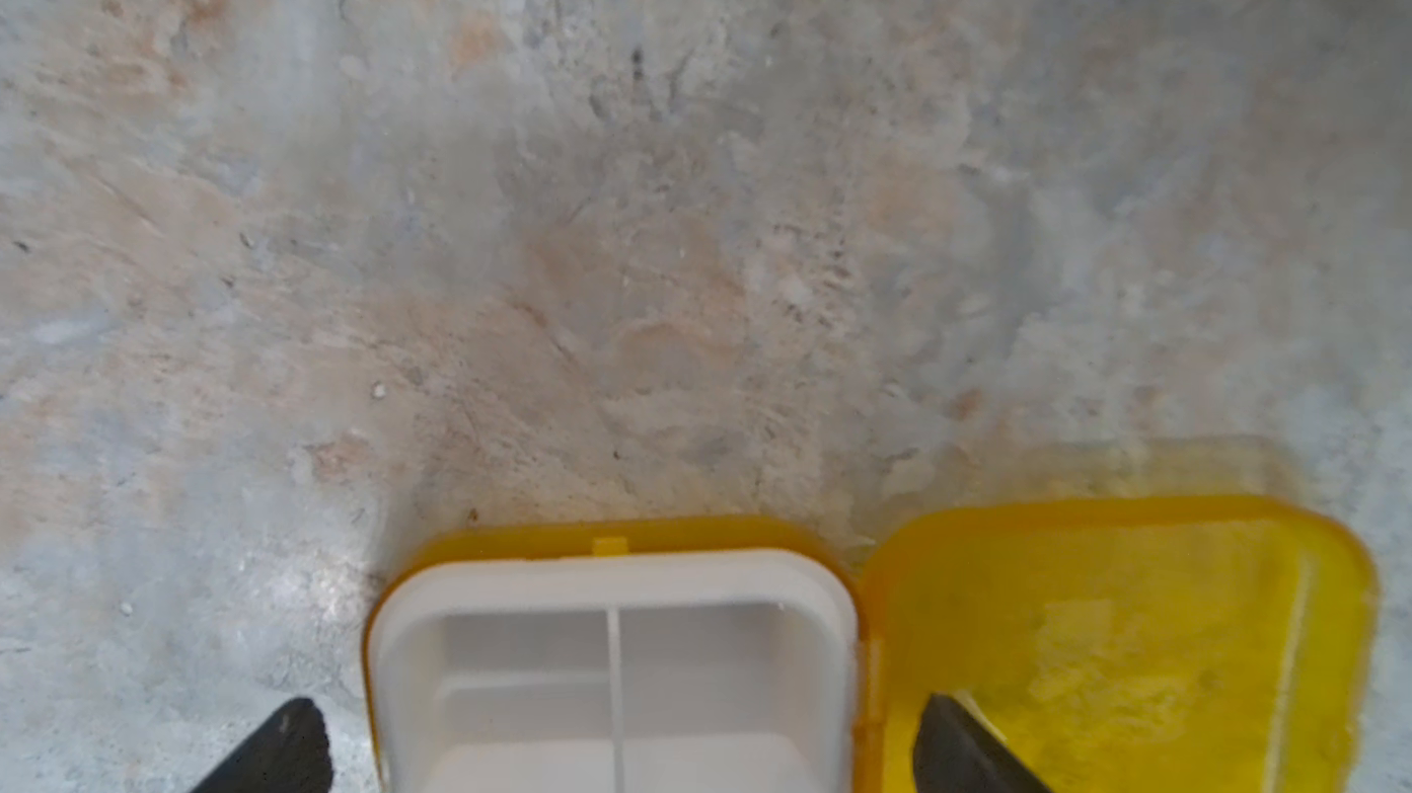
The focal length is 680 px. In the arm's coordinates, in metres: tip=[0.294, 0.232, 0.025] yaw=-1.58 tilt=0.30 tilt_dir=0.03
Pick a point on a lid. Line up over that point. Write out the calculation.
Lid: at (1149, 637)
Spot straight below the gripper: (614, 666)
Error right in the picture ≈ 0.086 m
Error up in the picture ≈ 0.004 m
Picture right, in the arm's axes = (cos(yaw), sin(yaw)) = (cos(-1.58), sin(-1.58)) = (-0.009, -1.000)
Picture up, in the arm's axes = (-sin(yaw), cos(yaw)) = (1.000, -0.009)
Move = error right × picture right + error up × picture up = 0.086 × (-0.009, -1.000) + 0.004 × (1.000, -0.009) = (0.003, -0.086) m
Goal = tip + move = (0.294, 0.232) + (0.003, -0.086) = (0.297, 0.146) m
Length of the move = √(0.003² + (-0.086)²) = 0.086 m
Lined up before the move (within 0.02 m)? 0.086 ≥ 0.02, so no
